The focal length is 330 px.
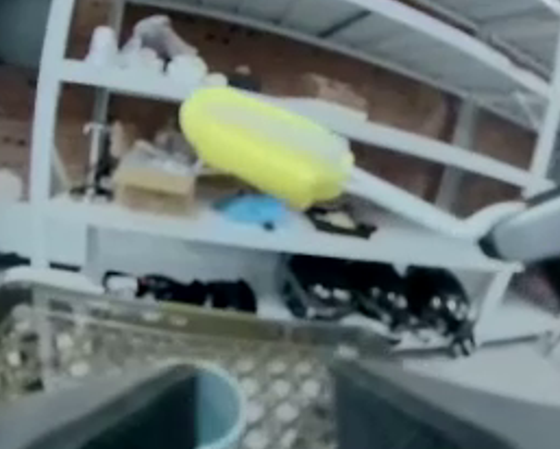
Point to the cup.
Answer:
(210, 437)

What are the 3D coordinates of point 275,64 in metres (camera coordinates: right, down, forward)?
(-0.017, -0.775, 1.479)

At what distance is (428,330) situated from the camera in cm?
146.5

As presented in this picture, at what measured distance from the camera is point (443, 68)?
1.402 metres

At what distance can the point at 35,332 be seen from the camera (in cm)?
35.7

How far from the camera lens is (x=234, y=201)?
115.3 cm

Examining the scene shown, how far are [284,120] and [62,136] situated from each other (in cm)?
161.6

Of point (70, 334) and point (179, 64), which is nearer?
point (70, 334)

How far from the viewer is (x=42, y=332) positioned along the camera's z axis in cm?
36.3

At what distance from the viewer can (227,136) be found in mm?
157

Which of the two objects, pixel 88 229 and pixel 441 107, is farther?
pixel 441 107

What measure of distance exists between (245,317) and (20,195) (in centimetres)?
154.6

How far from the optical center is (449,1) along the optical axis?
1432 mm

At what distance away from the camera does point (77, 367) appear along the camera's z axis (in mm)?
336

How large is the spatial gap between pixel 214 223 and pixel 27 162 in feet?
3.651

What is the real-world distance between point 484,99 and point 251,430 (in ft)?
6.890

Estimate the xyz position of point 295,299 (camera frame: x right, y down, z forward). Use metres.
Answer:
(0.067, 0.328, 1.412)
